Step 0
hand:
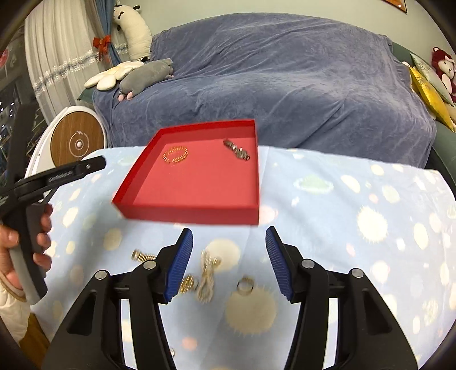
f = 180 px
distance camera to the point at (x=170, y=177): 0.346 metres
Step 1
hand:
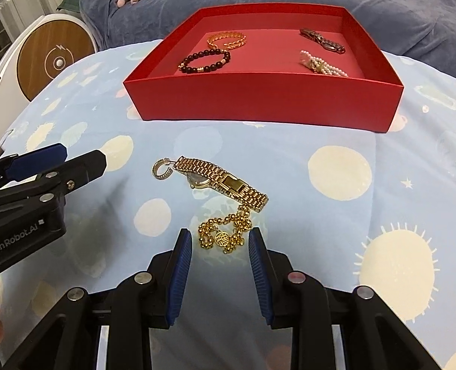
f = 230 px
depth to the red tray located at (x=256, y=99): 0.173 metres
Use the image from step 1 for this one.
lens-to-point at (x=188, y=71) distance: 0.257 metres
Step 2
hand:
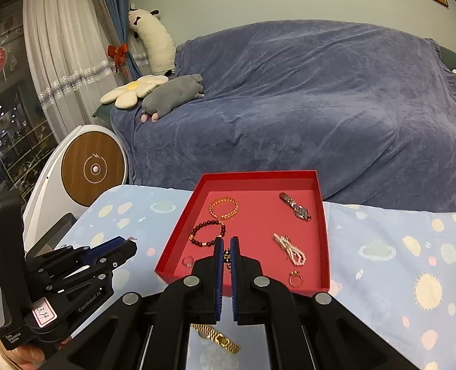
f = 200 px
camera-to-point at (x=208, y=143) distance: 0.917 metres
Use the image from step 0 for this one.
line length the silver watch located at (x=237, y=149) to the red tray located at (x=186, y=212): 0.190 metres
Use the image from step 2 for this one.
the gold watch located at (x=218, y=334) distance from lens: 0.208 metres
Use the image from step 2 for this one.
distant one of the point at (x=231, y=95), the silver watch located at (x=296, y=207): The point at (x=231, y=95)
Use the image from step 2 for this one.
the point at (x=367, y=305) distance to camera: 0.180 metres
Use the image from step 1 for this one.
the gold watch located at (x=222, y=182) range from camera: 0.163 metres
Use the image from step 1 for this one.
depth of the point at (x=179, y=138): 0.198 metres
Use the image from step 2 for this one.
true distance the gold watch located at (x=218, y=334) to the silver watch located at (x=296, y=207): 0.257 metres
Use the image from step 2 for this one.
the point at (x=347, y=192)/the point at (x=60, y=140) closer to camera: The point at (x=347, y=192)
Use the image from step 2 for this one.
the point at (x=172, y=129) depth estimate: 0.981 metres
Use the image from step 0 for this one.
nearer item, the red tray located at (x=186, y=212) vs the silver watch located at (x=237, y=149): The red tray
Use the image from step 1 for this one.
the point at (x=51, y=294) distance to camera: 0.130 metres
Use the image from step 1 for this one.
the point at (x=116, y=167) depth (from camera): 0.193 metres
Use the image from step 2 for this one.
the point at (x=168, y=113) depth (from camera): 1.092 metres
